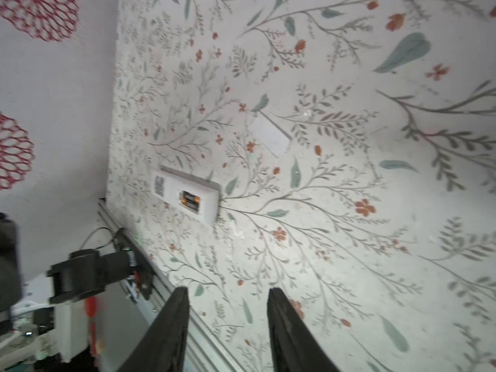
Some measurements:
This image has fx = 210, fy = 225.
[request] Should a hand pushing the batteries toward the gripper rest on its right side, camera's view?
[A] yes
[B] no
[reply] [B] no
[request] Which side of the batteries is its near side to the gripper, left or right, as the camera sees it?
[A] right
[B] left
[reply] [A] right
